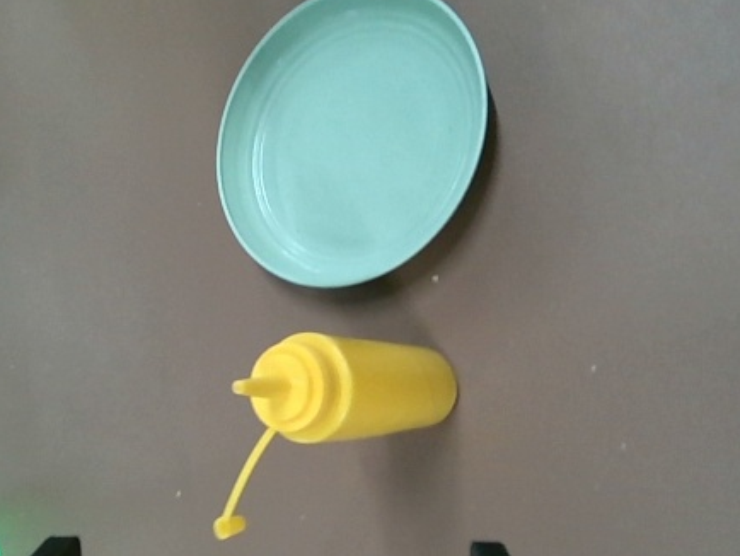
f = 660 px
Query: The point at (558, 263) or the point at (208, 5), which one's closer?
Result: The point at (558, 263).
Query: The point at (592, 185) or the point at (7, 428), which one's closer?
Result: The point at (592, 185).
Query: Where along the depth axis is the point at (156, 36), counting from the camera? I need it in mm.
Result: Approximately 558 mm.
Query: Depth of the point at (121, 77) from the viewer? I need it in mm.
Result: Approximately 571 mm.
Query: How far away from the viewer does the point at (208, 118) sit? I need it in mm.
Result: Approximately 518 mm.
